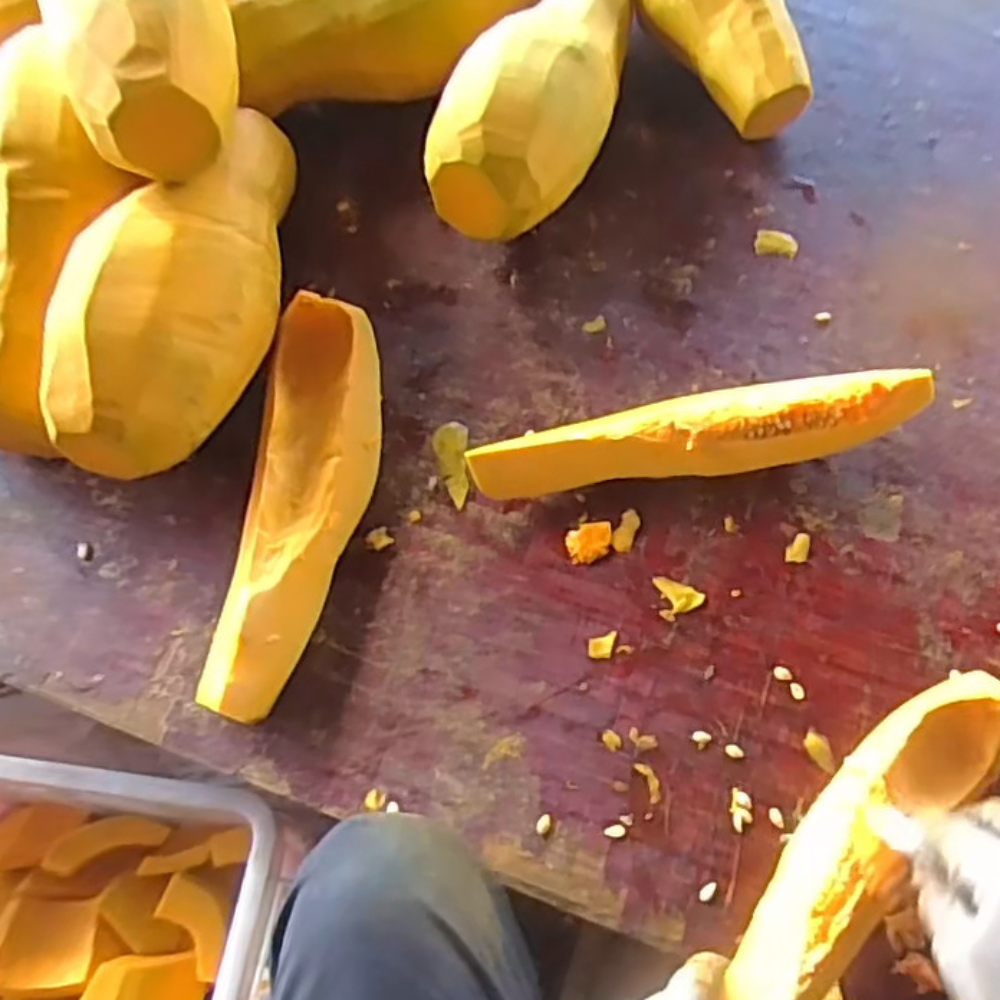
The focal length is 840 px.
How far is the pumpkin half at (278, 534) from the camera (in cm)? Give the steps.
Endpoints: (347, 302), (251, 724)
True size ≈ 30.8 cm
Apparent size = √((347 − 251)² + (724 − 302)²) = 433 px
Distance = focal length × true size / apparent size = 840 × 30.8 / 433 = 59.8 cm
